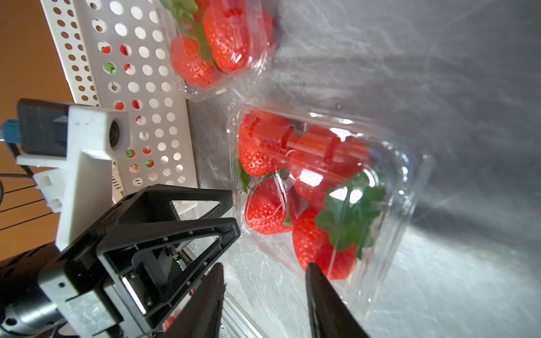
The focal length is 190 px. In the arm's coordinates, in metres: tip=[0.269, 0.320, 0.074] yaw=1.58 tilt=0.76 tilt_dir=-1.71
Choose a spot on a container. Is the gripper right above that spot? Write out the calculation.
Container: at (217, 33)
Where the gripper would land: (297, 242)
Error right in the picture ≈ -0.054 m
Error up in the picture ≈ 0.108 m
Picture right, in the arm's axes = (cos(yaw), sin(yaw)) = (cos(1.58), sin(1.58)) = (-0.009, 1.000)
Picture up, in the arm's axes = (-sin(yaw), cos(yaw)) = (-1.000, -0.009)
Move = error right × picture right + error up × picture up = -0.054 × (-0.009, 1.000) + 0.108 × (-1.000, -0.009) = (-0.108, -0.055) m
Goal = tip + move = (0.269, 0.320) + (-0.108, -0.055) = (0.161, 0.265) m
Length of the move = √((-0.108)² + (-0.055)²) = 0.121 m
Lined up (within 0.02 m)? 0.121 ≥ 0.02, so no
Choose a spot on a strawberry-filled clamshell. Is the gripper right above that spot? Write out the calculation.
Strawberry-filled clamshell: at (329, 182)
Where the gripper would land: (297, 242)
Error right in the picture ≈ 0.014 m
Error up in the picture ≈ 0.042 m
Picture right, in the arm's axes = (cos(yaw), sin(yaw)) = (cos(1.58), sin(1.58)) = (-0.009, 1.000)
Picture up, in the arm's axes = (-sin(yaw), cos(yaw)) = (-1.000, -0.009)
Move = error right × picture right + error up × picture up = 0.014 × (-0.009, 1.000) + 0.042 × (-1.000, -0.009) = (-0.042, 0.014) m
Goal = tip + move = (0.269, 0.320) + (-0.042, 0.014) = (0.227, 0.334) m
Length of the move = √((-0.042)² + 0.014²) = 0.044 m
Lined up (within 0.02 m)? 0.044 ≥ 0.02, so no
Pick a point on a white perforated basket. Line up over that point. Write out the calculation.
White perforated basket: at (91, 25)
Where the gripper would land: (297, 242)
Error right in the picture ≈ -0.175 m
Error up in the picture ≈ 0.125 m
Picture right, in the arm's axes = (cos(yaw), sin(yaw)) = (cos(1.58), sin(1.58)) = (-0.009, 1.000)
Picture up, in the arm's axes = (-sin(yaw), cos(yaw)) = (-1.000, -0.009)
Move = error right × picture right + error up × picture up = -0.175 × (-0.009, 1.000) + 0.125 × (-1.000, -0.009) = (-0.123, -0.176) m
Goal = tip + move = (0.269, 0.320) + (-0.123, -0.176) = (0.146, 0.144) m
Length of the move = √((-0.123)² + (-0.176)²) = 0.215 m
Already lined up (within 0.02 m)? 0.215 ≥ 0.02, so no
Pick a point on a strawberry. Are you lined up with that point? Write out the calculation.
Strawberry: at (312, 247)
Where the gripper would land: (297, 242)
Error right in the picture ≈ 0.010 m
Error up in the picture ≈ 0.003 m
Picture right, in the arm's axes = (cos(yaw), sin(yaw)) = (cos(1.58), sin(1.58)) = (-0.009, 1.000)
Picture up, in the arm's axes = (-sin(yaw), cos(yaw)) = (-1.000, -0.009)
Move = error right × picture right + error up × picture up = 0.010 × (-0.009, 1.000) + 0.003 × (-1.000, -0.009) = (-0.003, 0.010) m
Goal = tip + move = (0.269, 0.320) + (-0.003, 0.010) = (0.266, 0.330) m
Length of the move = √((-0.003)² + 0.010²) = 0.010 m
Lined up (within 0.02 m)? 0.010 < 0.02, so yes
